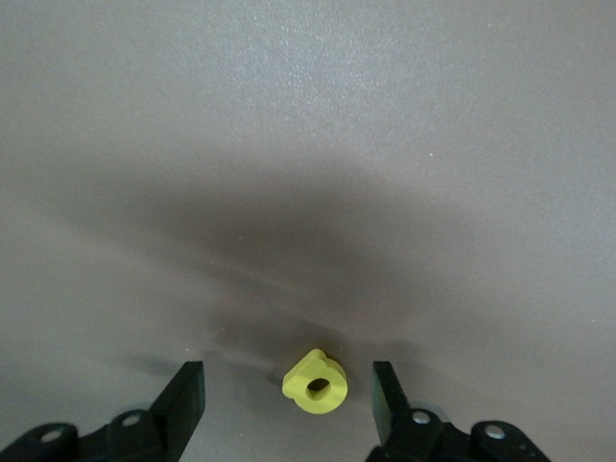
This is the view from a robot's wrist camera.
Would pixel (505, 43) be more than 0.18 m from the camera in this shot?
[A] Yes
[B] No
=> B
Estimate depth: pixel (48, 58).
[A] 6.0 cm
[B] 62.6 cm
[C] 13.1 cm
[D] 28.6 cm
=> C
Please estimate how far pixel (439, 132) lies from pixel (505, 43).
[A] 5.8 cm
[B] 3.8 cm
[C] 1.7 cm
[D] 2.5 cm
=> B
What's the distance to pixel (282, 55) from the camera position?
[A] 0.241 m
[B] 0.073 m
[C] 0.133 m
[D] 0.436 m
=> C
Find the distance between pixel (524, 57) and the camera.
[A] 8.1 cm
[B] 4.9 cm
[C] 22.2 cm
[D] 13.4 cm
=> D
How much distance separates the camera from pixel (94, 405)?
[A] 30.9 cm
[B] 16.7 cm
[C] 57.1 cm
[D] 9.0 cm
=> B
